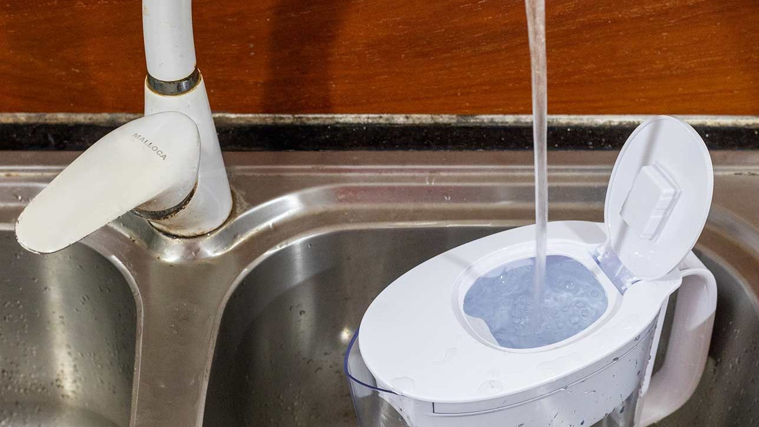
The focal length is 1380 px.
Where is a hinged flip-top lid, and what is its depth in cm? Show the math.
Pixel: (657, 197)
Edge pixels: (642, 278), (673, 120)
Apparent size = √((673 - 642)² + (278 - 120)²) = 161 px
True size ≈ 9.4 cm
Depth = focal length × true size / apparent size = 1380 × 9.4 / 161 = 80.6 cm
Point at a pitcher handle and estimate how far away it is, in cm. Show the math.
Pixel: (682, 345)
Edge pixels: (657, 421), (705, 267)
Apparent size = √((705 - 657)² + (421 - 267)²) = 161 px
True size ≈ 10.2 cm
Depth = focal length × true size / apparent size = 1380 × 10.2 / 161 = 87.4 cm
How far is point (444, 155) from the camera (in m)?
0.973
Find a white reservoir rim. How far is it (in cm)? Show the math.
Pixel: (478, 367)
Edge pixels: (362, 348), (680, 282)
Apparent size = √((680 - 362)² + (348 - 282)²) = 325 px
True size ≈ 18.2 cm
Depth = focal length × true size / apparent size = 1380 × 18.2 / 325 = 77.3 cm
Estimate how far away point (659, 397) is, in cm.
88.9
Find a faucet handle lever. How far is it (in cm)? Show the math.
Pixel: (116, 182)
Edge pixels: (17, 237), (197, 132)
Apparent size = √((197 - 17)² + (237 - 132)²) = 208 px
True size ≈ 11.9 cm
Depth = focal length × true size / apparent size = 1380 × 11.9 / 208 = 79.0 cm
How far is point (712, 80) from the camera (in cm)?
98.2
